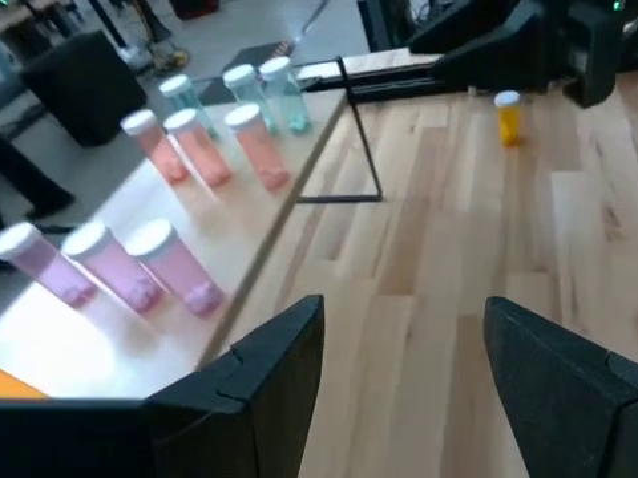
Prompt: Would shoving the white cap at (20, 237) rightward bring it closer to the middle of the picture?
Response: yes

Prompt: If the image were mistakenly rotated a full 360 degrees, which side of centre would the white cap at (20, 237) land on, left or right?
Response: left

